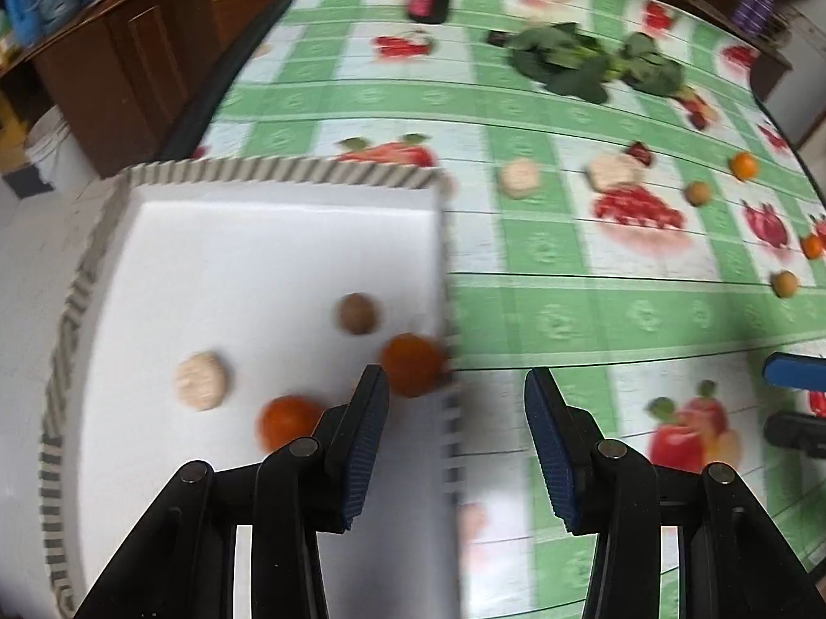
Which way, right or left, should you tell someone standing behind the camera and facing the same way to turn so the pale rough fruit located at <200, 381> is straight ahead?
Left

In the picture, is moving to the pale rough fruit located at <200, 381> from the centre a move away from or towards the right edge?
Away from

